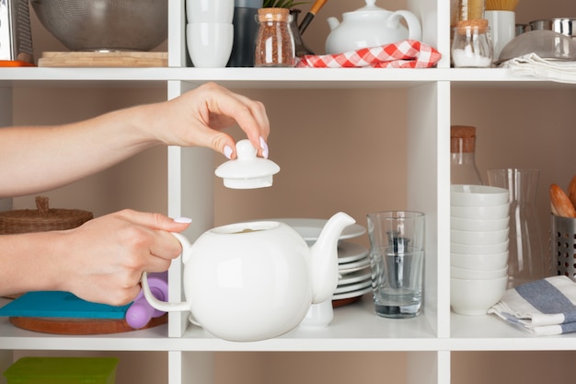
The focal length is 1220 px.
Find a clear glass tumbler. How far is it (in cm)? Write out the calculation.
Position in the image: (522, 225)
Edge pixels: (514, 168), (529, 281)
Apparent size = √((529 − 514)² + (281 − 168)²) = 114 px
Actual size ≈ 18.6 cm
Distance from the camera = focal length × actual size / apparent size = 1220 × 18.6 / 114 = 199.1 cm
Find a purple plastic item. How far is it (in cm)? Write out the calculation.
Position in the image: (143, 306)
Edge pixels: (132, 327), (167, 272)
Apparent size = √((167 − 132)² + (327 − 272)²) = 65 px
Actual size ≈ 9.7 cm
Distance from the camera = focal length × actual size / apparent size = 1220 × 9.7 / 65 = 182.1 cm
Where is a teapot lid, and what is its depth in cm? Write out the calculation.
Position in the image: (247, 168)
Edge pixels: (214, 171), (279, 168)
Apparent size = √((279 − 214)² + (171 − 168)²) = 65 px
Actual size ≈ 7.3 cm
Distance from the camera = focal length × actual size / apparent size = 1220 × 7.3 / 65 = 137.0 cm
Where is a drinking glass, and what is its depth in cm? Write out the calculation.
Position in the image: (397, 261)
Edge pixels: (396, 211), (397, 318)
Apparent size = √((397 − 396)² + (318 − 211)²) = 107 px
Actual size ≈ 16.4 cm
Distance from the camera = focal length × actual size / apparent size = 1220 × 16.4 / 107 = 187.0 cm
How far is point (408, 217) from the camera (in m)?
1.857
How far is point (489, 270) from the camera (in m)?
1.876
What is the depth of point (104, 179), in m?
2.230
